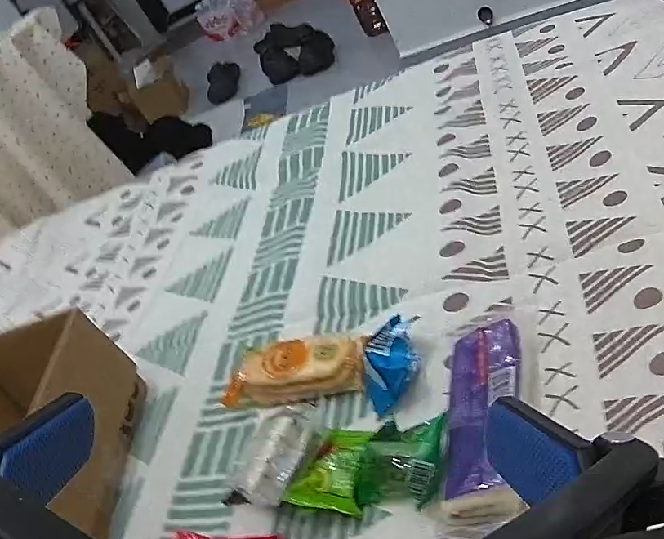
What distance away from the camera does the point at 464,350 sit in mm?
335

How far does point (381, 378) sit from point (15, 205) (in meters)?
0.936

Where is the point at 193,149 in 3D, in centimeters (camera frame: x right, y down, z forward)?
(-41.8, -36.7, 179.9)

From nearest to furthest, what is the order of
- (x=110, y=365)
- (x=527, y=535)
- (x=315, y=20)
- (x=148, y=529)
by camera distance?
1. (x=527, y=535)
2. (x=148, y=529)
3. (x=110, y=365)
4. (x=315, y=20)

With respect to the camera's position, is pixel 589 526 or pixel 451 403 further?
pixel 451 403

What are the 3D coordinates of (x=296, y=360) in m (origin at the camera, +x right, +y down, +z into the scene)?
(-0.023, 0.058, 0.385)

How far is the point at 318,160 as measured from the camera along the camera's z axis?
60.5 cm

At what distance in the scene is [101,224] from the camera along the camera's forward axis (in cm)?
75.9

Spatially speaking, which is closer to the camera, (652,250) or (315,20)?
(652,250)

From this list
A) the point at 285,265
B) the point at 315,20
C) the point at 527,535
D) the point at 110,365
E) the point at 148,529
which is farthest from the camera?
the point at 315,20

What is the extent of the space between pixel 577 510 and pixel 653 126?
0.409 meters

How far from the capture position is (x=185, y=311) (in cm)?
52.3

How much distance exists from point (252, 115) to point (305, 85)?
194 millimetres

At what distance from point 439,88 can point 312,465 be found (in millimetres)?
406

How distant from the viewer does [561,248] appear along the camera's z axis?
0.375 meters

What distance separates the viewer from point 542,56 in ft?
1.748

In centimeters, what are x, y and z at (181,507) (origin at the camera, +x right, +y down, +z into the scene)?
(-9.5, 15.5, 36.5)

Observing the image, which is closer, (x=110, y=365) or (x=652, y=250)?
(x=652, y=250)

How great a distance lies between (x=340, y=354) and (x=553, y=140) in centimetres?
24.0

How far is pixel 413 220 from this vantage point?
1.531 feet

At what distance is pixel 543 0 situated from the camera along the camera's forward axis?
1.420 meters

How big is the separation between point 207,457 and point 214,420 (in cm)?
3.1

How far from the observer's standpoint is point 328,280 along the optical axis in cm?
46.2
